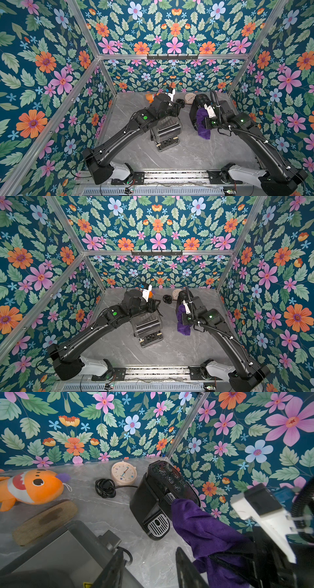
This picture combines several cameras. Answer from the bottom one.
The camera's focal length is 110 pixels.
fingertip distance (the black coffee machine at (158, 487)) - 234 millimetres
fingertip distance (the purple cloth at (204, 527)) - 146 millimetres
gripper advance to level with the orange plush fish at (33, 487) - 222 millimetres
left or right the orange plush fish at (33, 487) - Left
